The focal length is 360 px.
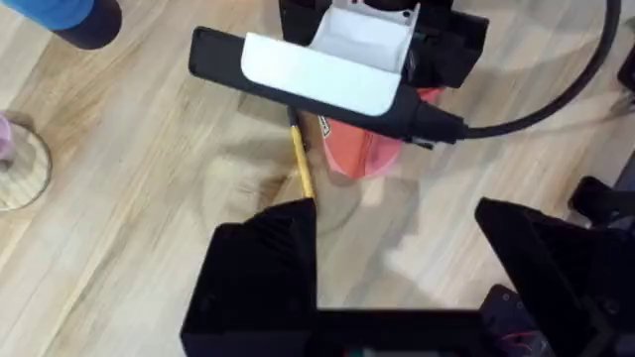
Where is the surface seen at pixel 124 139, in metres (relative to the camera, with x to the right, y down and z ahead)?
(-0.225, -0.051, 0.427)

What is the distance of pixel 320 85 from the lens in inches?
7.34

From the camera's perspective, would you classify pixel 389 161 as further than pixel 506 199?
No

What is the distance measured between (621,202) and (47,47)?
2.250ft

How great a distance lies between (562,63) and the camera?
452 mm

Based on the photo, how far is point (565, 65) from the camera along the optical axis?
17.82 inches

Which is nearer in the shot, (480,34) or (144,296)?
(480,34)

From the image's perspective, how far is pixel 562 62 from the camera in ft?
1.484

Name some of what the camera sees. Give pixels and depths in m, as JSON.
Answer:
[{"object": "yellow pen", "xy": [302, 167], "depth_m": 0.429}]

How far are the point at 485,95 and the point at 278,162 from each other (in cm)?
26.9

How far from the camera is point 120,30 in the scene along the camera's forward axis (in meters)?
0.426

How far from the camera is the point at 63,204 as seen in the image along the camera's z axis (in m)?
0.424

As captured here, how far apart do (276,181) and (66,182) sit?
24.5cm

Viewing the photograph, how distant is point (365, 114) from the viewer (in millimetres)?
190

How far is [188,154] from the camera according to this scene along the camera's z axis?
430mm

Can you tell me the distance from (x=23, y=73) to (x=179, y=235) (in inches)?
10.26

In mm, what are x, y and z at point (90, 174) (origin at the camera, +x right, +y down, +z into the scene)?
(-263, -10, 425)

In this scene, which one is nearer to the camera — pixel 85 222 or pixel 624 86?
pixel 85 222
